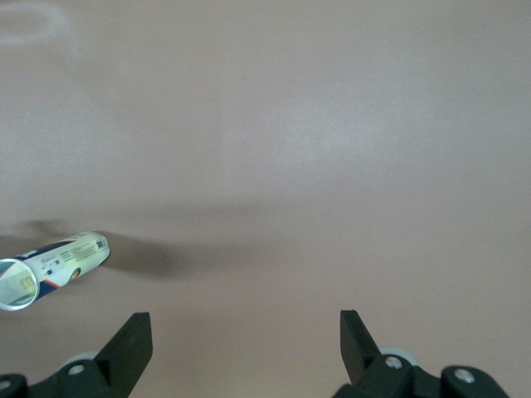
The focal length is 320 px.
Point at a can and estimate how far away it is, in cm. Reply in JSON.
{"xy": [50, 261], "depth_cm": 49.1}
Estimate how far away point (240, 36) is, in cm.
59.7
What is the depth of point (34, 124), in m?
0.63
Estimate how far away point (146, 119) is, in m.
0.62
